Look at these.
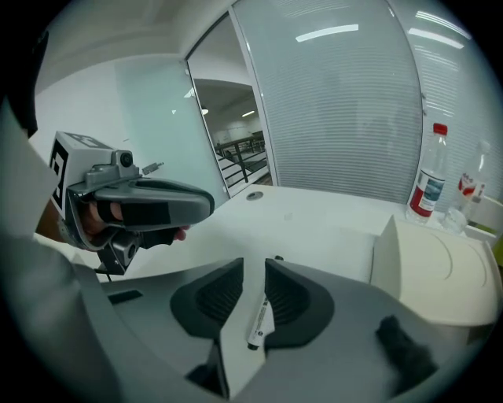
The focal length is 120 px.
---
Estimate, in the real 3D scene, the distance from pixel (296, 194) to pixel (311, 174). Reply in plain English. distance from pixel (296, 194) to pixel (311, 174) is roughly 63.9 cm
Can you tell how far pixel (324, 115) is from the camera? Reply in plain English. From the viewpoint of this photo, pixel (324, 115) is 61.9 cm away.
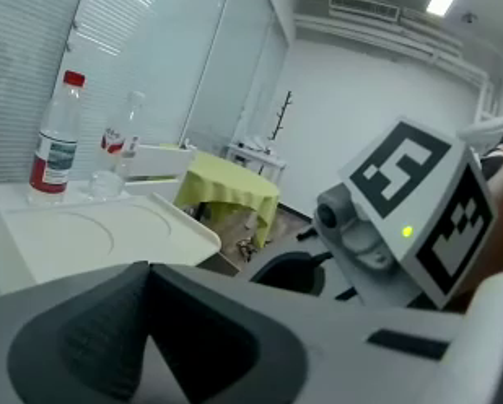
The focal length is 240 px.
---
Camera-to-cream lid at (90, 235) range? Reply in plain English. The estimated depth of the cream lid at (90, 235) from the camera is 22.4 cm.
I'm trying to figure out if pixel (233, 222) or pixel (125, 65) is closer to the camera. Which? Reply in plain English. Looking at pixel (233, 222) and pixel (125, 65), the camera sits closer to pixel (125, 65).
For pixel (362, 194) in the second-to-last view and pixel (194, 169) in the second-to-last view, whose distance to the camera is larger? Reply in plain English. Of pixel (362, 194) in the second-to-last view and pixel (194, 169) in the second-to-last view, the more remote from the camera is pixel (194, 169) in the second-to-last view.
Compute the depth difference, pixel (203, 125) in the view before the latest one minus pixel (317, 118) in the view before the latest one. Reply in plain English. Relative to the camera, pixel (203, 125) in the view before the latest one is deeper than pixel (317, 118) in the view before the latest one by 72.4 cm.
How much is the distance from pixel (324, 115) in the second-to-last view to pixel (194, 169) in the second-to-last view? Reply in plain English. A string stretched from pixel (324, 115) in the second-to-last view to pixel (194, 169) in the second-to-last view would measure 145.7 cm.
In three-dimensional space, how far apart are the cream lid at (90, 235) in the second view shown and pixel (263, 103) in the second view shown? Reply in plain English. In the real scene, the cream lid at (90, 235) in the second view shown and pixel (263, 103) in the second view shown are separated by 328.6 cm, point to point.
